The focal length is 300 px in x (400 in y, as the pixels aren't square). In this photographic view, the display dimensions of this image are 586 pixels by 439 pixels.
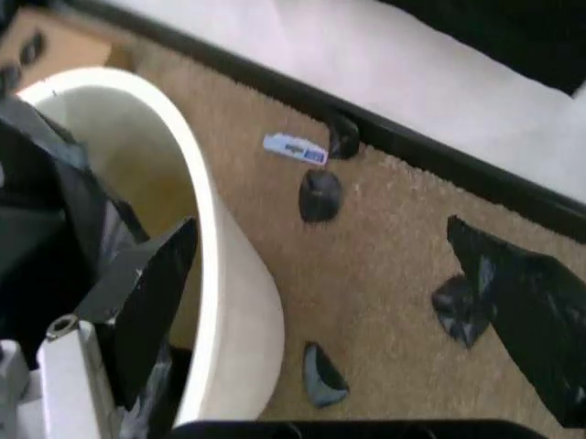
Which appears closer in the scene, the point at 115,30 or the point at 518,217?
the point at 518,217

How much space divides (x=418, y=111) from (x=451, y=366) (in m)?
0.235

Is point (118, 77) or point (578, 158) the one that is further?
point (578, 158)

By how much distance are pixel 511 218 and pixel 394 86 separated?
8.02 inches

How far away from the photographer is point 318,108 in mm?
457

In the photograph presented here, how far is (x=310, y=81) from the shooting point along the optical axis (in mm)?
435

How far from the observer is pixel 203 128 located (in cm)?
53.4

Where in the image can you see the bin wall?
[230, 275]

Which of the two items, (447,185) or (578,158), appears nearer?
(578,158)

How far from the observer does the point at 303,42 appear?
0.380 metres

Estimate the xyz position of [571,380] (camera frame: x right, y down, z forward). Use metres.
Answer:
(0.066, 0.028, 0.069)

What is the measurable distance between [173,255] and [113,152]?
0.673 ft

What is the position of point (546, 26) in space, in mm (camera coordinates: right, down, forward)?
(154, -87, 177)

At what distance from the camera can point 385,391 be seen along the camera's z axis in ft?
1.204

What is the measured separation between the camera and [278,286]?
0.431 m

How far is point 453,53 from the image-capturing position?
27.3 cm

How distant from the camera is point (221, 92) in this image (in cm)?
54.3

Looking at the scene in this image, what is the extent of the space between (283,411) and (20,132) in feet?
1.126
